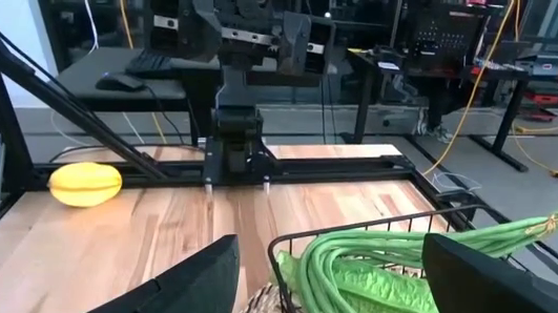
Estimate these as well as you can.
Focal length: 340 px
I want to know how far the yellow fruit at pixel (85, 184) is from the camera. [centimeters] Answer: 52.1 cm
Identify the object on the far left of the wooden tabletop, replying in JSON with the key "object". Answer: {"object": "yellow oval fruit-like item"}
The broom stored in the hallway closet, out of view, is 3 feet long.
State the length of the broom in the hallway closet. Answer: 3 feet
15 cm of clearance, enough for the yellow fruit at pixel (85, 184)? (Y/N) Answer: Y
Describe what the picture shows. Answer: A robot workspace with a light wooden tabletop, a yellow oval object, a wire container of green produce-like items, and desks with equipment in the background.
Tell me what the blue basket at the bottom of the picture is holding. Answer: The basket is black, not blue, and it holds long green items that look like vegetables.
